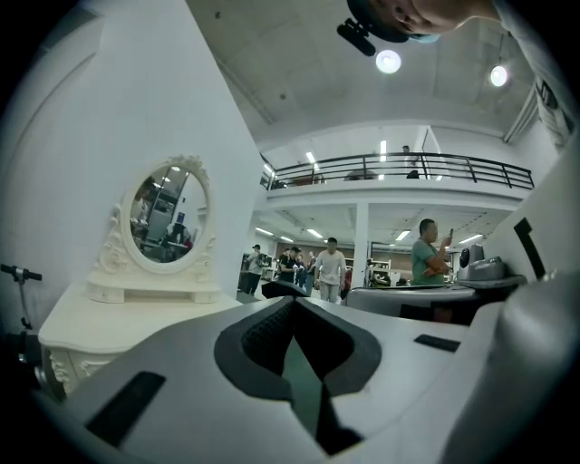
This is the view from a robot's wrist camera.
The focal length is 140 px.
### How far apart, point to point, are the spot at x=272, y=106 and the spot at x=180, y=170 (feet)? Digits only.
13.9

### Can you see whether the spot at x=182, y=236 or the spot at x=272, y=106 is farther from the camera?
spot at x=272, y=106

### What is the distance between the camera and the spot at x=340, y=113 (feet)? Digits only.
9.7

### Quick one: depth of the spot at x=326, y=293 (feet)? Digits only.
7.8

### Which lies at the greater depth: the spot at x=169, y=208 or the spot at x=333, y=129?
spot at x=333, y=129

